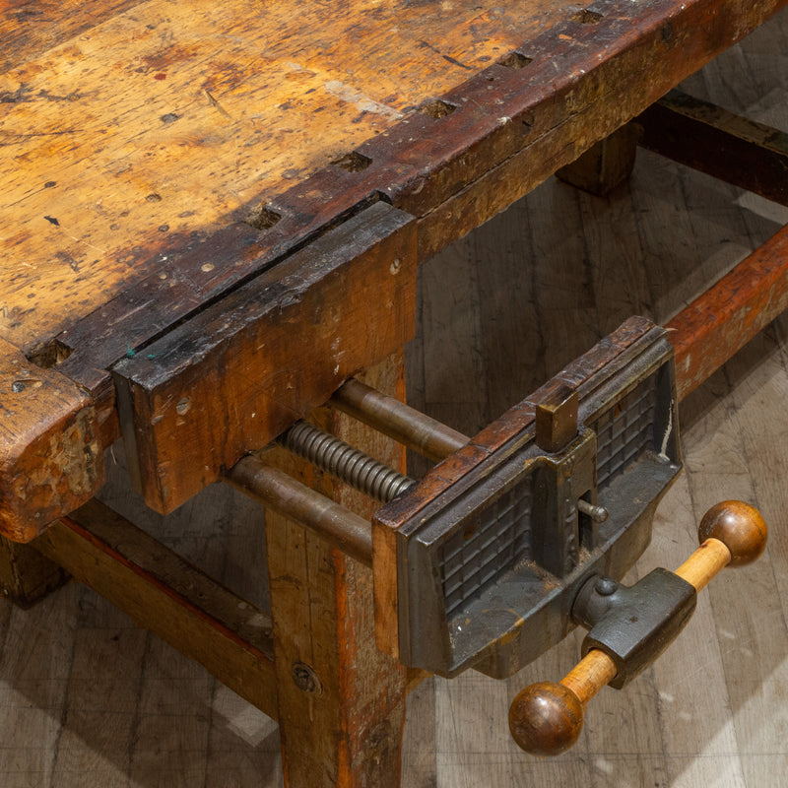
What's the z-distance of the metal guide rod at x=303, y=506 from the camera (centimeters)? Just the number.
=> 134.0
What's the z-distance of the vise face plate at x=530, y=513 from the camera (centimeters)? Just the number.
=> 128.7
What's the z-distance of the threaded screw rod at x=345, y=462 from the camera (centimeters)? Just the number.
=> 135.7
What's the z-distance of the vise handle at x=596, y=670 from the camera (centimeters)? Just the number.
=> 125.8
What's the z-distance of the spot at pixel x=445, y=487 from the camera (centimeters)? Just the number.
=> 123.2
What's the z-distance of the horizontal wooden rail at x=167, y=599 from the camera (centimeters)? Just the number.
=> 183.1
